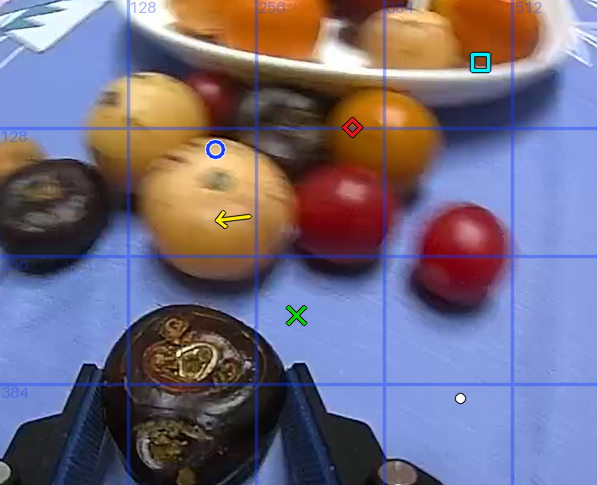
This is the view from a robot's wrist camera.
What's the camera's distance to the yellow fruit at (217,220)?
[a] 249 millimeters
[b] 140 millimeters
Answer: [b]
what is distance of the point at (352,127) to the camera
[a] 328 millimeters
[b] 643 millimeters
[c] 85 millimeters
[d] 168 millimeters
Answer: [d]
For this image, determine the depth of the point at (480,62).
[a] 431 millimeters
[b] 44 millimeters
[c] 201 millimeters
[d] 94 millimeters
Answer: [c]
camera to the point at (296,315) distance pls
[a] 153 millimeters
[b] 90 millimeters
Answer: [a]
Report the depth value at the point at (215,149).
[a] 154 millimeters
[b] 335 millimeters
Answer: [a]
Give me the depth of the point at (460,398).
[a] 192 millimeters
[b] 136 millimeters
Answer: [b]
